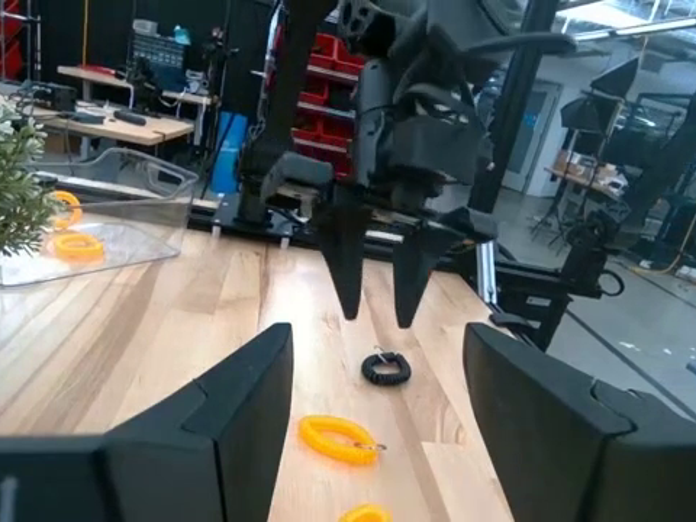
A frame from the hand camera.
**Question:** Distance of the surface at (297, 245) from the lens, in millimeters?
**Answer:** 777

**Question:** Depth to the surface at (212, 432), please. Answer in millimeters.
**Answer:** 60

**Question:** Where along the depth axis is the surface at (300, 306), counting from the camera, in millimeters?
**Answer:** 569

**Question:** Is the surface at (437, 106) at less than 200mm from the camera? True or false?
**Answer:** false

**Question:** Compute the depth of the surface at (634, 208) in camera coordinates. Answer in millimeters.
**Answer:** 834

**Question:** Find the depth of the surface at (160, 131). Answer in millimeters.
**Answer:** 2033

